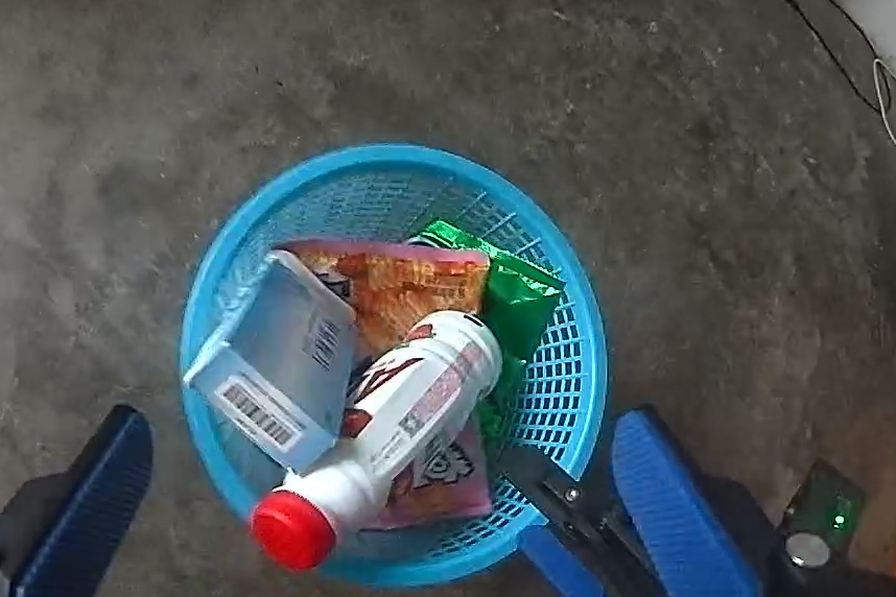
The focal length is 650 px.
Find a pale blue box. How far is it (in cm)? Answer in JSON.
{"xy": [276, 366], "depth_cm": 31.5}
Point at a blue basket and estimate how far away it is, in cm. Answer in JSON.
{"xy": [208, 265], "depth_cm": 32.4}
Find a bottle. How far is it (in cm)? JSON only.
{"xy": [400, 423], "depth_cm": 33.6}
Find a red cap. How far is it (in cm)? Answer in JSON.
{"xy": [292, 528], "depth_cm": 27.6}
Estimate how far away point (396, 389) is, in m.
0.36
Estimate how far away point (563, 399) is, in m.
0.40
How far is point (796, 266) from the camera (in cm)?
77.4
